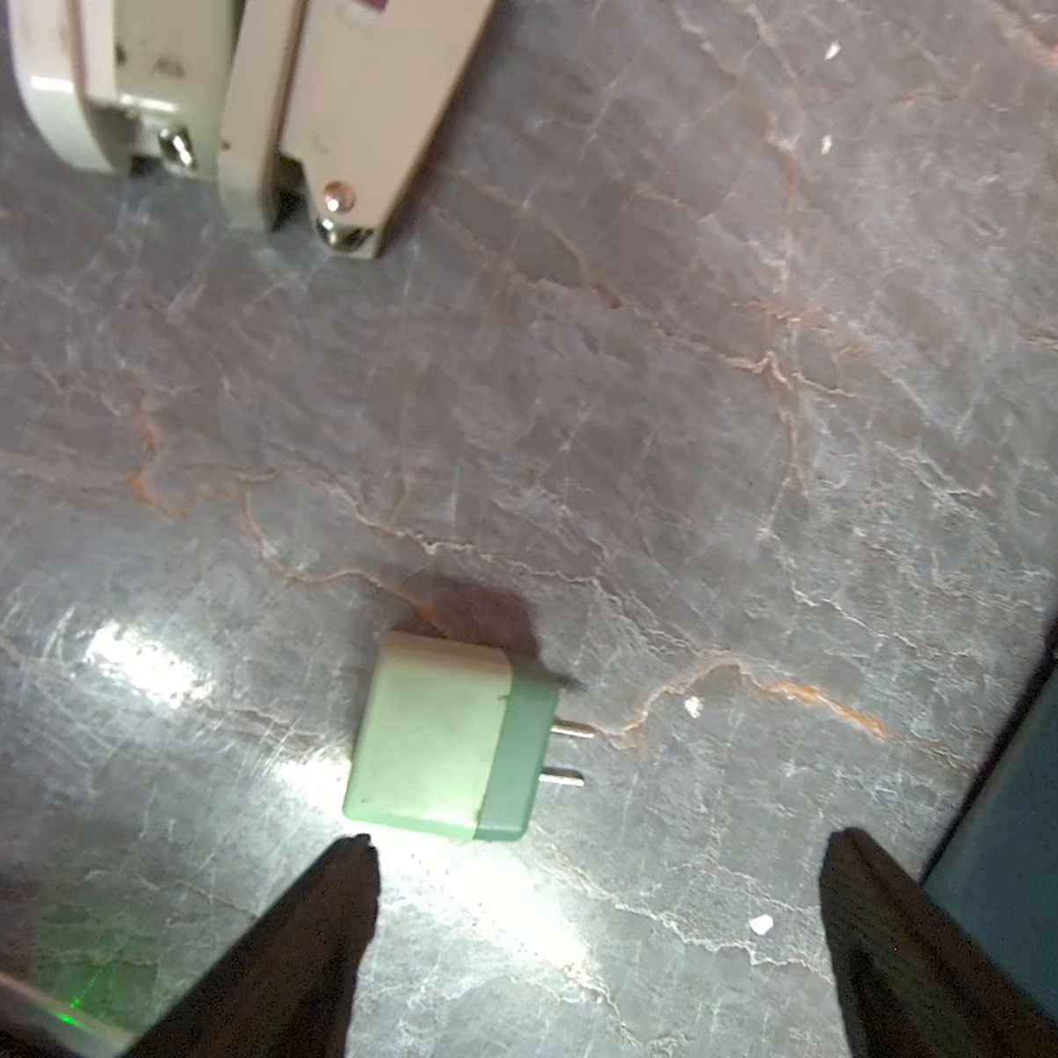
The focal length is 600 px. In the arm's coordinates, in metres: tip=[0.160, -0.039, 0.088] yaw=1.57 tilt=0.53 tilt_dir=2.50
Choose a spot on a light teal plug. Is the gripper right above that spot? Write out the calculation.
Light teal plug: pixel (450, 751)
Spot straight below the gripper: (524, 728)
Gap right in the picture ~ -0.018 m
Gap up in the picture ~ -0.003 m
Picture right, in the arm's axes = (cos(yaw), sin(yaw)) = (cos(1.57), sin(1.57)) = (0.001, 1.000)
Picture up, in the arm's axes = (-sin(yaw), cos(yaw)) = (-1.000, 0.001)
Move = gap right * picture right + gap up * picture up = -0.018 * (0.001, 1.000) + (-0.003) * (-1.000, 0.001) = (0.003, -0.018) m
Goal = tip + move = (0.160, -0.039) + (0.003, -0.018) = (0.163, -0.057) m
Distance to move = sqrt(0.003**2 + (-0.018)**2) = 0.018 m
Lined up (within 0.02 m)? 0.018 < 0.02, so yes
